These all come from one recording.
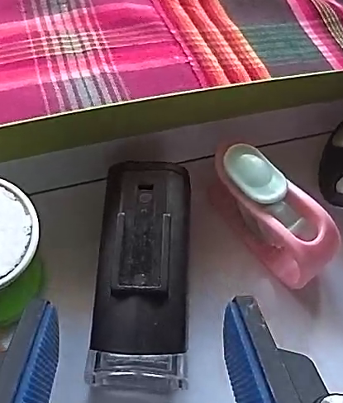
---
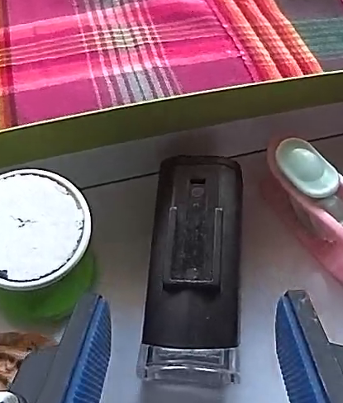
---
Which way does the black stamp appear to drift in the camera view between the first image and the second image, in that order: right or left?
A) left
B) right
B
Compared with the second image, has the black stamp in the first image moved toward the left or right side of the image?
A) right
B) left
B
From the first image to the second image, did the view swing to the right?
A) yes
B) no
B
